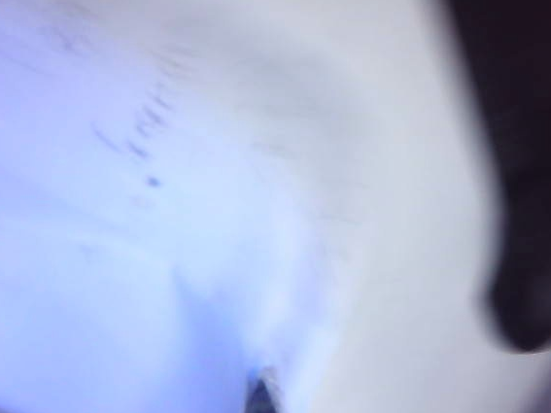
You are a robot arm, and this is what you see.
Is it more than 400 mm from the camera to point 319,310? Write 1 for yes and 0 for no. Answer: 0
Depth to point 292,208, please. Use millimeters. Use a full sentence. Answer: The camera sees point 292,208 at a depth of 231 mm.
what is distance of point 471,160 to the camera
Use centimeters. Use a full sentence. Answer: Relative to the camera, point 471,160 sits at a depth of 27.6 cm.
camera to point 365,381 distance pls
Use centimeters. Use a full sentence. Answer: From the viewpoint of this photo, point 365,381 is 25.7 cm away.
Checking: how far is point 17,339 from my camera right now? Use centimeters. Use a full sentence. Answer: The range from the camera to point 17,339 is 18.5 cm.
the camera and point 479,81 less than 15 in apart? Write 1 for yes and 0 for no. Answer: 1
